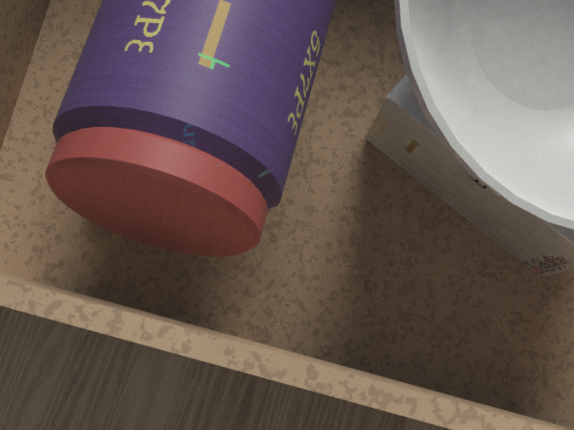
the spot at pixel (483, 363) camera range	421 mm
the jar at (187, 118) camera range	284 mm
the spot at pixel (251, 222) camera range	302 mm
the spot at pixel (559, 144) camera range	350 mm
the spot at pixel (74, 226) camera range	425 mm
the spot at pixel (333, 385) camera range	253 mm
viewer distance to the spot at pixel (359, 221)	429 mm
